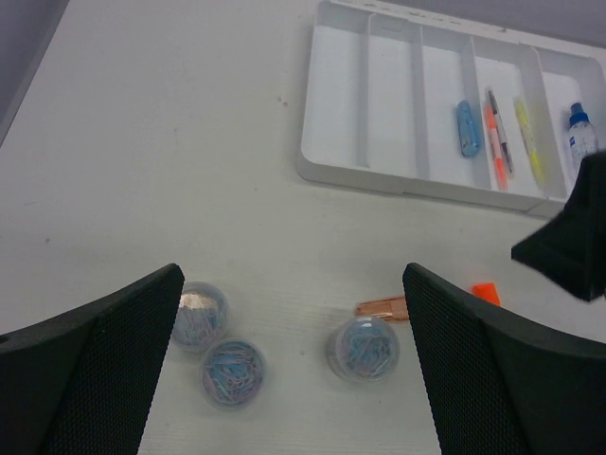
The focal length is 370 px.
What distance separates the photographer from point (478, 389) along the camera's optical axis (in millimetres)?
89

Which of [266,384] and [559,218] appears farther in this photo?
[266,384]

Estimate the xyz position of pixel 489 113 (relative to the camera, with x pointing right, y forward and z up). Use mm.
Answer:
(260, 528, 169)

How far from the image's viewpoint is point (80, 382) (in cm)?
8.3

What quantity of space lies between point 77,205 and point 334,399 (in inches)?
13.27

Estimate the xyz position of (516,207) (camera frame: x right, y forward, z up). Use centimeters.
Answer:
(26.6, 47.0, 3.0)

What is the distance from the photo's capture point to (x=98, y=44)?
472mm

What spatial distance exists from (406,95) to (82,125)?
41.8cm

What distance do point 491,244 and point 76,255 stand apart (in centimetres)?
47.2

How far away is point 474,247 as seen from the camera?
45.0 cm

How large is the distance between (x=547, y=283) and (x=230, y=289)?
0.379m

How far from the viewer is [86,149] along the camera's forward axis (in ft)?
1.369

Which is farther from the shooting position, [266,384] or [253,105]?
[253,105]

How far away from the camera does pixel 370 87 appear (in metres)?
0.496

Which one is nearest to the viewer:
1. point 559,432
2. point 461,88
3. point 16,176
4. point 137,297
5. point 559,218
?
point 559,432

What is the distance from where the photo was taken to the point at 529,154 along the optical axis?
511mm

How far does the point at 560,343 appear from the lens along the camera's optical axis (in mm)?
70

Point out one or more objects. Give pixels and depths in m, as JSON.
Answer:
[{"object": "blue highlighter", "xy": [467, 128], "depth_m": 0.490}, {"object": "orange tube", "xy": [383, 307], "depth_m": 0.394}, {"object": "blue-capped bottle", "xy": [579, 134], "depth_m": 0.522}, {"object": "white tray", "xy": [347, 94], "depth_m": 0.503}]
